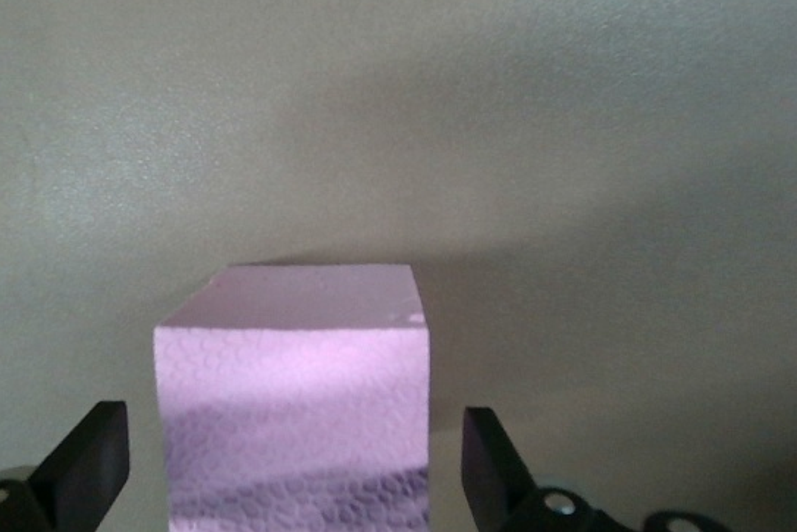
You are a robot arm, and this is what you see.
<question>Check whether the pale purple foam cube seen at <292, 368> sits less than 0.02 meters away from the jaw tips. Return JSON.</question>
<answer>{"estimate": false}</answer>
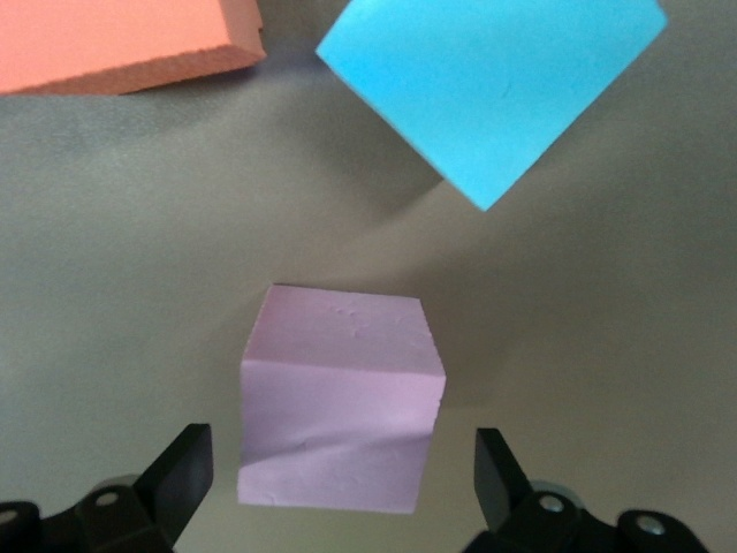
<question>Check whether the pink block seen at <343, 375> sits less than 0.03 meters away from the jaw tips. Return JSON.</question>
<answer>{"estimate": false}</answer>
